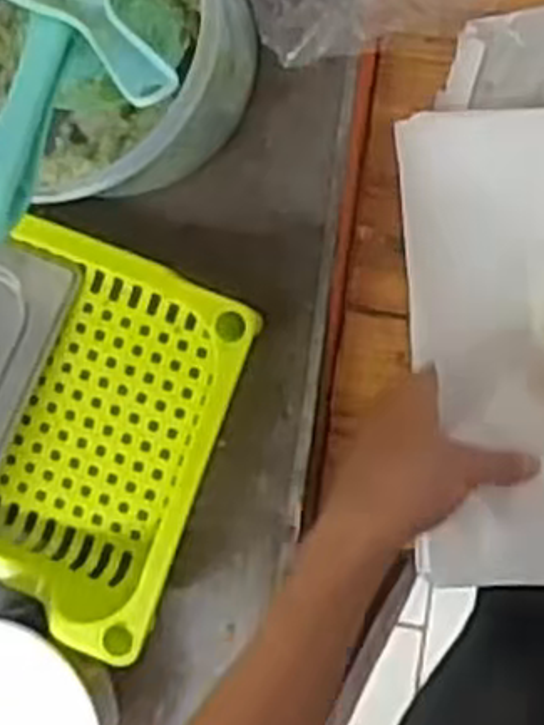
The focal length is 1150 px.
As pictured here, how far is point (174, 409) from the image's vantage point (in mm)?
664

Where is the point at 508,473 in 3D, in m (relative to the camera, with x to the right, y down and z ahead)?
(0.127, 0.058, 0.627)

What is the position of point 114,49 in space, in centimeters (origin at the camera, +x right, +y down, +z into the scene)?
(-7.4, -14.5, 52.8)

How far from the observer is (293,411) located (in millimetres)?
651

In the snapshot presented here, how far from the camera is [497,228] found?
65.5 centimetres

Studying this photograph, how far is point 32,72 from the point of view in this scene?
55.4cm

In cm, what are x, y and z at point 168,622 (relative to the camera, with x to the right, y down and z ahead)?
(-5.5, 13.9, 67.3)

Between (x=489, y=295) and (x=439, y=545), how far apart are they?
0.467 ft

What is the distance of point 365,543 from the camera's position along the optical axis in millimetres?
527

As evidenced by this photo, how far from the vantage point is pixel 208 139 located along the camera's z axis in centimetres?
61.7

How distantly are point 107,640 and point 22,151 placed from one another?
0.810ft

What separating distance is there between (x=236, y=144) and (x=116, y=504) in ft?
0.693

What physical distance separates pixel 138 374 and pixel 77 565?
0.353 feet

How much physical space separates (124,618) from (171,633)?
0.229 feet

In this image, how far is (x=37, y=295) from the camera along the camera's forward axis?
0.664m

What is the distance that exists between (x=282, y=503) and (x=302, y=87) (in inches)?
8.95

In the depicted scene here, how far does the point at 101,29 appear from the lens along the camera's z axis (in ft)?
1.780

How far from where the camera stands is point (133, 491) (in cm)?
67.2
